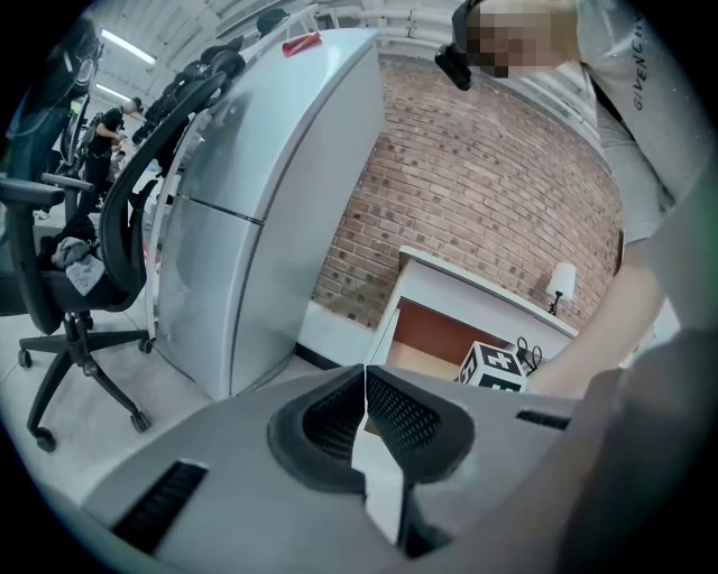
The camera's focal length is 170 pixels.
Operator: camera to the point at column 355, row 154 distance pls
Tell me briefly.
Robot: Roughly 0.643 m.
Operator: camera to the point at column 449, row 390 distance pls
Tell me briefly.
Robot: Roughly 0.069 m.
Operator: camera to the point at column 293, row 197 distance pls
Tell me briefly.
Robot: Roughly 0.445 m.
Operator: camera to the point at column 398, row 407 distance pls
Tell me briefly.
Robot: Roughly 0.075 m.
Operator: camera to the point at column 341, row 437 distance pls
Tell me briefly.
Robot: Roughly 0.077 m.
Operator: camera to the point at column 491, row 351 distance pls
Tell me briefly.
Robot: Roughly 0.185 m.
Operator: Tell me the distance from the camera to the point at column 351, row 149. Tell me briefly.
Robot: Approximately 0.600 m.
